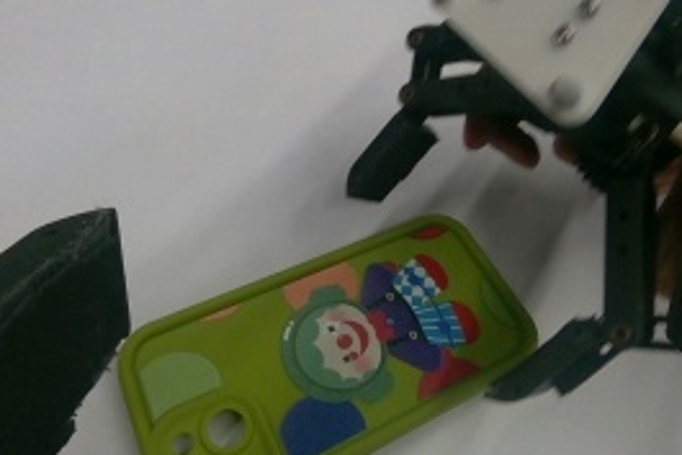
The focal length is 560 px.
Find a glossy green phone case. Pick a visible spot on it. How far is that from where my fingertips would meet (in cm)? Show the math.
Where the fingertips would meet: pixel (395, 230), depth ≈ 11.4 cm
Glossy green phone case: pixel (281, 379), depth ≈ 20.1 cm
Forward = object depth − fingertip depth = 20.1 − 11.4 = 8.7 cm
Right of the fingertips ≈ -3.3 cm
Down from the fingertips ≈ 6.0 cm
Distance = √(forward² + right² + down²) = √(8.7² + (-3.3)² + 6.0²) = 11.1 cm
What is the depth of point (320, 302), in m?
0.221
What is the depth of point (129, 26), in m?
0.326
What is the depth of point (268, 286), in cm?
22.2
